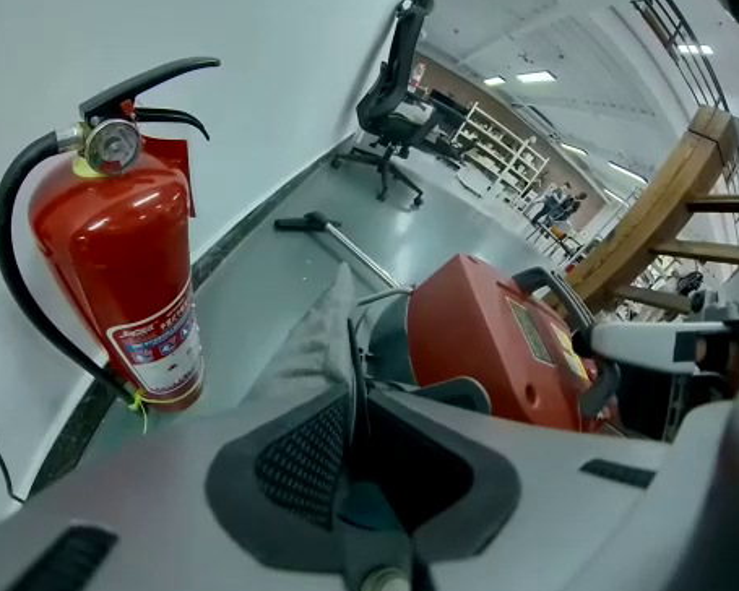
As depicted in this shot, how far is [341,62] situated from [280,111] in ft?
1.46

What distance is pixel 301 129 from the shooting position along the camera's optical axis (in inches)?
27.10

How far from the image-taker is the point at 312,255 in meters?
0.76

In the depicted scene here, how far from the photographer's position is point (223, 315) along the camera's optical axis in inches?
19.59

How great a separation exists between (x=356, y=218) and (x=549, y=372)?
3.388ft

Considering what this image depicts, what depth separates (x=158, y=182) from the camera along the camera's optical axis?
13.3 centimetres

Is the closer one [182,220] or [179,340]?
[182,220]

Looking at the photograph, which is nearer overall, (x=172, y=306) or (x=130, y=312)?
(x=130, y=312)

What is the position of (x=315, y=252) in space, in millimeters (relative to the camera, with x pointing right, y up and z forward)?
(-175, 140, 777)

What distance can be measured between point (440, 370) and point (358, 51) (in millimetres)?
1210

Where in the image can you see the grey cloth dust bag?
(306,340)

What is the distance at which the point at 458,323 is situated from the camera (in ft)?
0.53

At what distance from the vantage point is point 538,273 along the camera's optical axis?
0.694 ft

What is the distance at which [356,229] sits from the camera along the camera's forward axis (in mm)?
1012

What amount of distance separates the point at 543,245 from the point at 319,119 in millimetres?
4905

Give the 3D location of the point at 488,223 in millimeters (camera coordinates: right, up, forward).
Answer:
(1263, 746, 2396)

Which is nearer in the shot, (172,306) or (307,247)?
(172,306)

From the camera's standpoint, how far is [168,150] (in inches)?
5.73
